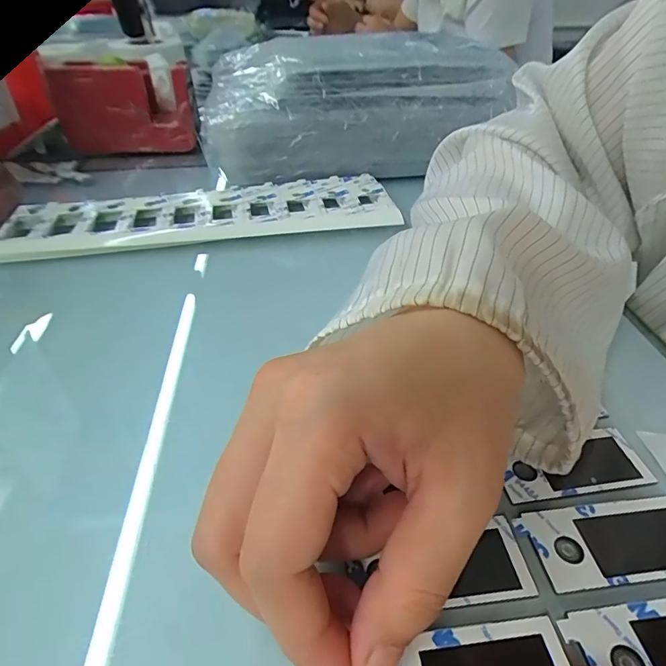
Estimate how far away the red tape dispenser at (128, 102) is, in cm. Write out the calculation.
Edge pixels: (55, 109), (193, 106)
True size ≈ 14.5 cm
Size in the image = √((193 - 55)² + (109 - 106)²) = 138 px
Focal length ≈ 450 px
Depth = focal length × true size / size in the image = 450 × 14.5 / 138 = 47.3 cm
